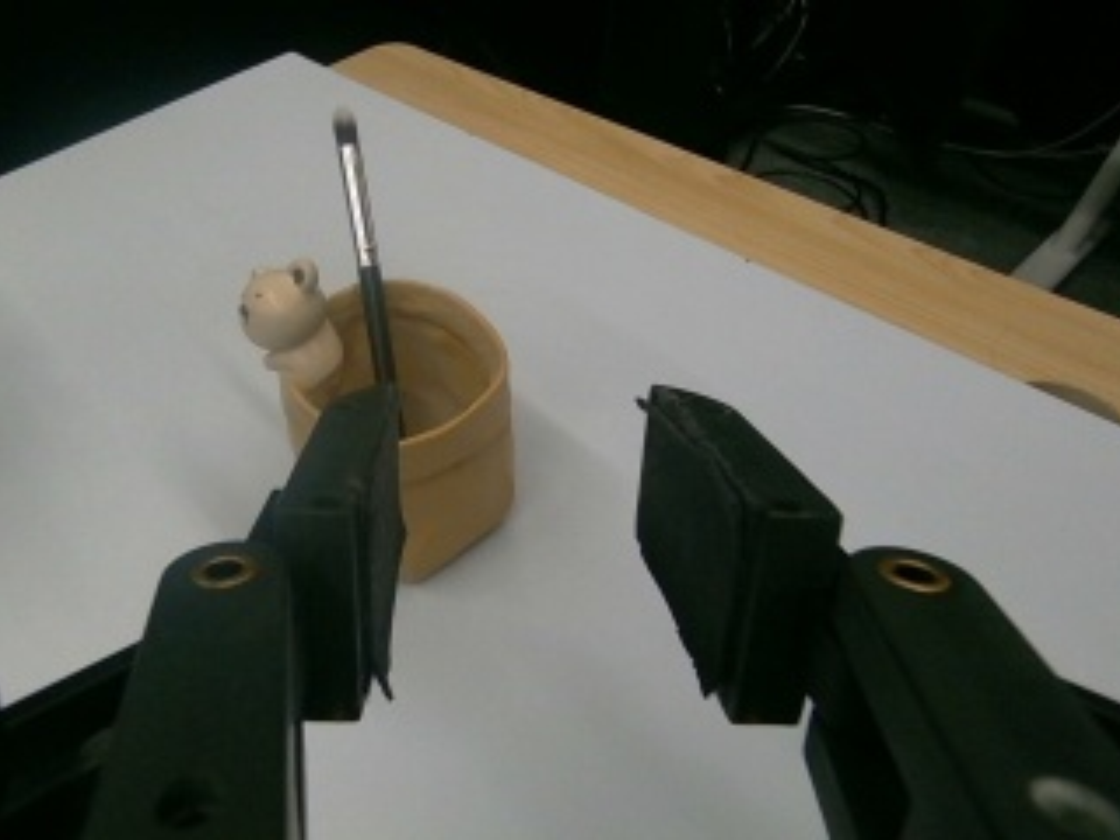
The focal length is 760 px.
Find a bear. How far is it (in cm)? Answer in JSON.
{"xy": [285, 323], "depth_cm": 22.6}
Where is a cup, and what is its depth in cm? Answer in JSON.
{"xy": [456, 449], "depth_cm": 22.4}
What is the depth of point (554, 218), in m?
0.414
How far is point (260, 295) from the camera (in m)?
0.226
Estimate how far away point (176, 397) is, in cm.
34.4
